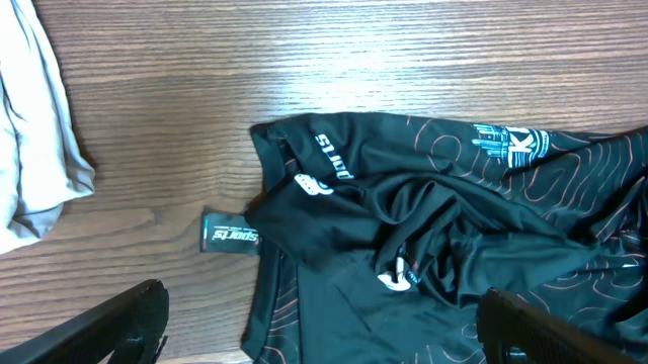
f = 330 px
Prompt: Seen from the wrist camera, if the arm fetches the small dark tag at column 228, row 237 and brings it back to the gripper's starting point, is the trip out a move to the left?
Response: yes

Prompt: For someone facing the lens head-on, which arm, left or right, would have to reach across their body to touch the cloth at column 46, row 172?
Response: left

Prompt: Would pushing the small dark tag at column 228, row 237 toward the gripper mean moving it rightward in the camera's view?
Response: yes

